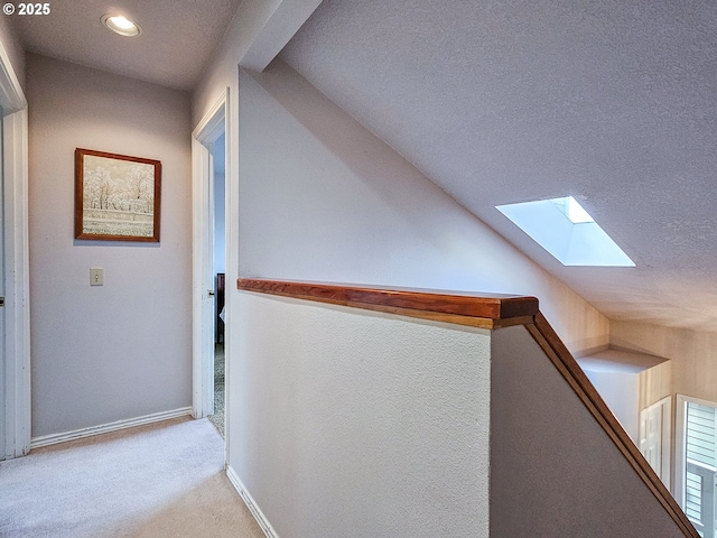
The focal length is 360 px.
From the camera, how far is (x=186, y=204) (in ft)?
8.25

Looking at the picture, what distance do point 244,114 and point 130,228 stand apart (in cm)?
118

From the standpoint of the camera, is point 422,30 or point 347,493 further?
point 422,30

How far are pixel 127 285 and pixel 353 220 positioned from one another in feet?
4.98

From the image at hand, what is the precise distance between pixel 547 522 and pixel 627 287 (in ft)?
8.81

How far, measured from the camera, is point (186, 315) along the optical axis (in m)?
2.54

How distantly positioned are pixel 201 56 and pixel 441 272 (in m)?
1.96

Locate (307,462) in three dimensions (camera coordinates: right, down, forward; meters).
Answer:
(-0.16, 0.62, 1.16)

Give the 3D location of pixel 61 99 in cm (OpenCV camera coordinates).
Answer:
(-171, -98, 209)

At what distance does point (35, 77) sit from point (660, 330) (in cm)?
498

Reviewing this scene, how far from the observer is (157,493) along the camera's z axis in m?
1.70

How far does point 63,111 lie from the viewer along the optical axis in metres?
2.10

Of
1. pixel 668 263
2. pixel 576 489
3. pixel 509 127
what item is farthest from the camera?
pixel 668 263

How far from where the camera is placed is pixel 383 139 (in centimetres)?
226

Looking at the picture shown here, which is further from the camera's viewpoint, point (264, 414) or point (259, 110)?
point (259, 110)

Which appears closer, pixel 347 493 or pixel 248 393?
pixel 347 493

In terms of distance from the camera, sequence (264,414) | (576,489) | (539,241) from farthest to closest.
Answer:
(539,241)
(264,414)
(576,489)

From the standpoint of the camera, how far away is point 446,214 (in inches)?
99.7

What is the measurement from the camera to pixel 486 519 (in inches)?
23.7

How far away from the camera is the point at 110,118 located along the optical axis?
7.33 feet

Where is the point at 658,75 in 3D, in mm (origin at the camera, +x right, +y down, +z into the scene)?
(1054, -679, 1278)

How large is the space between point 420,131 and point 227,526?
2.12 meters

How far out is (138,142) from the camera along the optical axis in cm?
233
